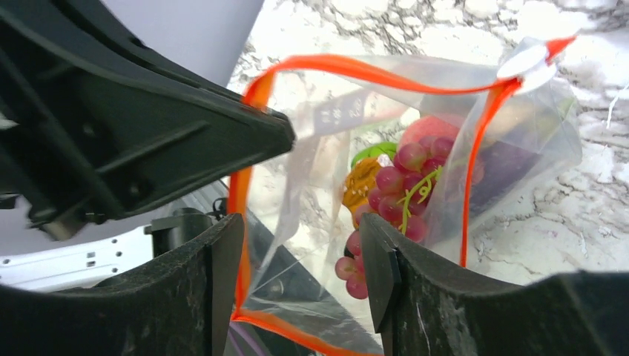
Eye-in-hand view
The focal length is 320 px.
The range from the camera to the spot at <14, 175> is 11.9 cm.
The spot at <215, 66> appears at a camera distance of 61.5 cm.
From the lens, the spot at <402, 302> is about 8.4 cm away.
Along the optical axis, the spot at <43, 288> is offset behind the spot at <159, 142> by 21.7 cm.
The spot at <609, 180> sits 25.0 cm from the camera.
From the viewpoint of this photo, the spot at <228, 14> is 58.4 cm away.
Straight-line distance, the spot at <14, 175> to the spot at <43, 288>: 31.7 cm.
